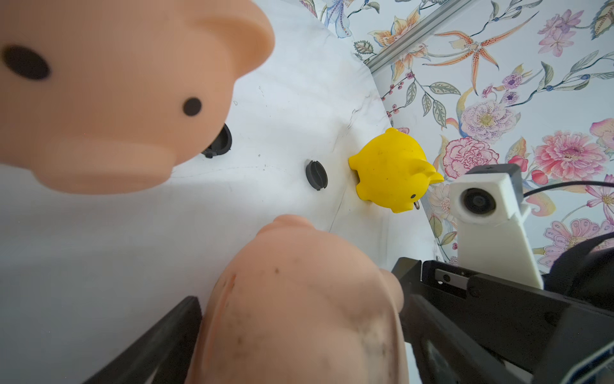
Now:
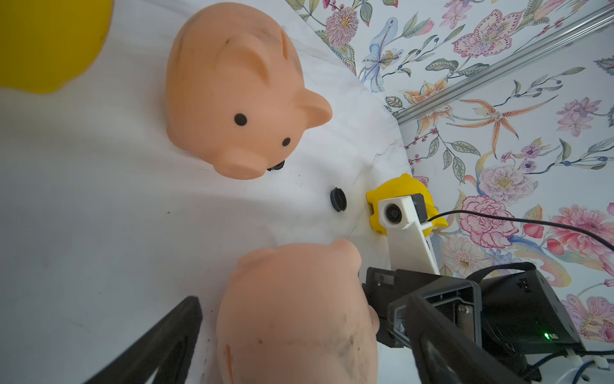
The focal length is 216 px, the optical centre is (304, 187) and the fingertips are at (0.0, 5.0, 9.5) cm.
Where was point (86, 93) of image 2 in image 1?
out of view
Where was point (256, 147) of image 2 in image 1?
[126, 128]
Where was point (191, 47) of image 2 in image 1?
out of view
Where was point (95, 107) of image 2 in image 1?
out of view
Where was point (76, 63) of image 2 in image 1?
out of view
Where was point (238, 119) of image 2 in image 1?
[21, 65]
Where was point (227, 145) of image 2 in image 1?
[41, 138]
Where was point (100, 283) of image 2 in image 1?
out of view
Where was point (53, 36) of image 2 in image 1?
out of view
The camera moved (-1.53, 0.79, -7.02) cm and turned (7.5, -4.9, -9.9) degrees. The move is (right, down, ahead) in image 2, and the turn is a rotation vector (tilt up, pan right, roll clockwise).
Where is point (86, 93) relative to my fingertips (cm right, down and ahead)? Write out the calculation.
Match in image 1: out of view, so can't triangulate
Estimated depth: about 14.0 cm
Right of the camera: about -14.2 cm
Down from the camera: about -5.7 cm
Offset = (right, down, depth) - fingertips = (-14.2, -5.7, 14.0) - (0.0, 5.0, 9.5) = (-14.2, -10.7, 4.5) cm
Would the fingertips close on that exact spot? no
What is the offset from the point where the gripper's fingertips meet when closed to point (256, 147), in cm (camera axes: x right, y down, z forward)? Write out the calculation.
Match in image 1: (126, 128)
Lens distortion: small
Without the rotation = (126, 128) rotated by (-7.5, 4.9, 9.9) degrees = (169, 135)
Parallax in x = 169 - 256 = -87 px
Pixels from centre = 169 - 304 = -135 px
Depth = (focal length * move right - pixels from centre * move ahead) / parallax = (216 * (-1.53) - (-135) * (-7.02)) / (-87) = (-330.48 - 947.7) / (-87) = -1278.18 / (-87) = 14.7 cm
Right of the camera: about -3.2 cm
Down from the camera: about -2.5 cm
Offset = (right, down, depth) - fingertips = (-3.2, -2.5, 14.7) - (0.0, 5.0, 9.5) = (-3.2, -7.5, 5.2) cm
Would the fingertips close on that exact spot? no
